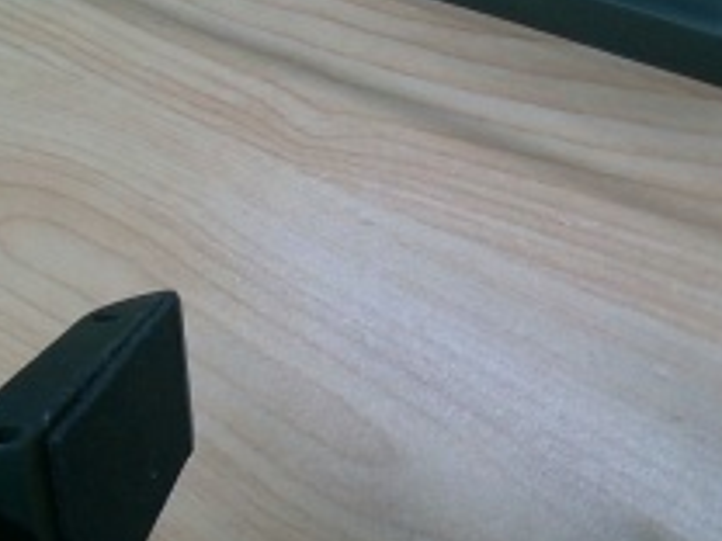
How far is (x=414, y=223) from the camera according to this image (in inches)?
6.17

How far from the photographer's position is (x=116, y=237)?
0.536 ft

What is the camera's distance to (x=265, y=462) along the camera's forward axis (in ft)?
0.423

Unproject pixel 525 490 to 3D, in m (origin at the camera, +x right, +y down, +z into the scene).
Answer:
(0.027, 0.036, 0.120)

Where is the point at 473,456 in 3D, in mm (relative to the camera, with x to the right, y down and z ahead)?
(19, 31, 125)

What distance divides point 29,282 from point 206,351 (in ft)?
0.142

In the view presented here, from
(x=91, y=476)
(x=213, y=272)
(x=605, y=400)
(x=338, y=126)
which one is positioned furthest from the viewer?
(x=338, y=126)

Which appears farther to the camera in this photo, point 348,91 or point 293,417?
point 348,91

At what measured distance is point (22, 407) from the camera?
0.069 meters

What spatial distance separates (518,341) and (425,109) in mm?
66

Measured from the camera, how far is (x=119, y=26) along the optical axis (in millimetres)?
209

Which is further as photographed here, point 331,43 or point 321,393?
point 331,43

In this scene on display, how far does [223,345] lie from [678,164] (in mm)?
102

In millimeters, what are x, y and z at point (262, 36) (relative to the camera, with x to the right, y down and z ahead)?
(-25, -60, 200)

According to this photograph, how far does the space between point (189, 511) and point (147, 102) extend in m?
0.105

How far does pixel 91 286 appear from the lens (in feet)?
0.513

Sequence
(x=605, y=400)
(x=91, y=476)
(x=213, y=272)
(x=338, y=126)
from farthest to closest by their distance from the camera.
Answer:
1. (x=338, y=126)
2. (x=213, y=272)
3. (x=605, y=400)
4. (x=91, y=476)

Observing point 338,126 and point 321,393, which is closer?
point 321,393

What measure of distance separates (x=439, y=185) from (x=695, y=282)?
5.6 centimetres

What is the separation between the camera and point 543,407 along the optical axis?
0.129 m

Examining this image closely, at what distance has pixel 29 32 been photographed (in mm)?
210

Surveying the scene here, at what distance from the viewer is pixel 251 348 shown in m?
0.143

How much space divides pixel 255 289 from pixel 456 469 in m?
0.054
